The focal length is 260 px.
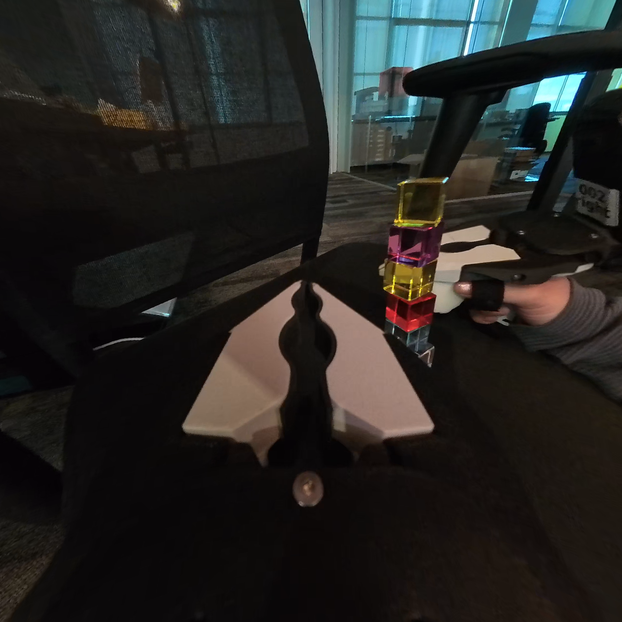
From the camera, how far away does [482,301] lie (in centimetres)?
21.3

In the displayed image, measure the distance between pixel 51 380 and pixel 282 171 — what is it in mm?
967

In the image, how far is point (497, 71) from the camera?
11.26 inches

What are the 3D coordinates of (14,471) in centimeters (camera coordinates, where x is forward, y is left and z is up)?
(15.7, 17.9, -9.7)

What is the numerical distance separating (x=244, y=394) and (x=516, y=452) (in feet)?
0.683

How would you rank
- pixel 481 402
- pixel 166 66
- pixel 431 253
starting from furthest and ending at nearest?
pixel 166 66, pixel 481 402, pixel 431 253

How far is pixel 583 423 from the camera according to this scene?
0.649 feet

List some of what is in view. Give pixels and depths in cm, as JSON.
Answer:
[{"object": "black armrest", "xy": [504, 67], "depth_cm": 27.9}, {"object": "grey sleeve", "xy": [555, 323], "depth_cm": 21.7}, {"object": "black chair seat", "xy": [504, 377], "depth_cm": 23.5}]

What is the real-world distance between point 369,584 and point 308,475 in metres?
0.018

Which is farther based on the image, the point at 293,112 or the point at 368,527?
the point at 293,112

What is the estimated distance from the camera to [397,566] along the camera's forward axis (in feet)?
0.135

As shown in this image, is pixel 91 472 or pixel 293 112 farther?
pixel 293 112

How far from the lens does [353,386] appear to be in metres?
0.076

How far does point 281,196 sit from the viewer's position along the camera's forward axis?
1.412ft

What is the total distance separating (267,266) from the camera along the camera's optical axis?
5.017ft

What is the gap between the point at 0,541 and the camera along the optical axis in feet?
1.674

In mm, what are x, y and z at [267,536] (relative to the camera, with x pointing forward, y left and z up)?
(44, 7, -38)

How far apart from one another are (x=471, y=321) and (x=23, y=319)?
462mm
